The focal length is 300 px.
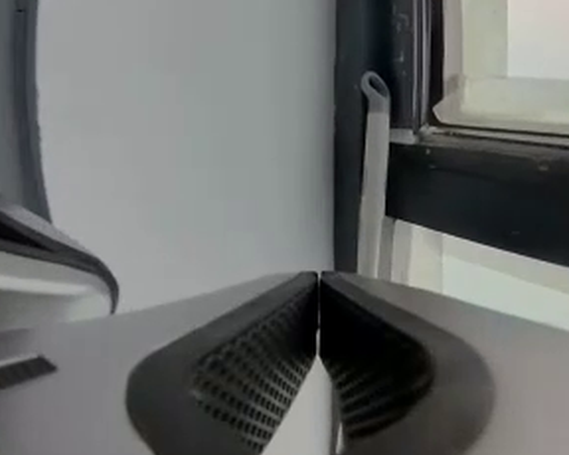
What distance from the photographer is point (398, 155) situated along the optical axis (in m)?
0.295

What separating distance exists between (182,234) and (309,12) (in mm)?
224

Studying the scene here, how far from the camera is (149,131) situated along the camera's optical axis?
0.192 metres

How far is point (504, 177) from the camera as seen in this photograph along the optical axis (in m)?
0.215

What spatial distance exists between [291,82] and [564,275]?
0.332 m

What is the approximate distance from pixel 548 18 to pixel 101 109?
1.297ft

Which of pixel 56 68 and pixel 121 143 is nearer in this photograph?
pixel 56 68

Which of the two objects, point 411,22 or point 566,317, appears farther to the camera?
point 566,317

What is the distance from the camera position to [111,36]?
5.98 inches

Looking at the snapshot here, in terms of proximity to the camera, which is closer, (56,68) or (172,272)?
(56,68)

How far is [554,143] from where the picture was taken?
18.4 cm

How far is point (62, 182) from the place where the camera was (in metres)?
0.171

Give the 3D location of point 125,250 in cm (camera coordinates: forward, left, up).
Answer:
(21.2, 11.3, -2.1)

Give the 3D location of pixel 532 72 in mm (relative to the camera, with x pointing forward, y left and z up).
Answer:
(212, -252, 140)

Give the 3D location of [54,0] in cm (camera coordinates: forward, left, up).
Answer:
(12.3, 14.5, 12.0)

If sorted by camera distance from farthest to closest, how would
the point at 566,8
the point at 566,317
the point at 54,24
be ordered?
the point at 566,317 → the point at 566,8 → the point at 54,24

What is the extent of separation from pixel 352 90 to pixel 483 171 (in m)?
0.146

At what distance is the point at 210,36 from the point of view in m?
0.188

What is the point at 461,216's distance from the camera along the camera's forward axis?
0.262 meters

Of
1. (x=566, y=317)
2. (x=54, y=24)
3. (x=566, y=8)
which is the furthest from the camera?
(x=566, y=317)

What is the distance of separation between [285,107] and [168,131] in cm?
10.5

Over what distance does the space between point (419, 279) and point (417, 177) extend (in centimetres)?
17.6

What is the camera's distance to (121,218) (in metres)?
0.202
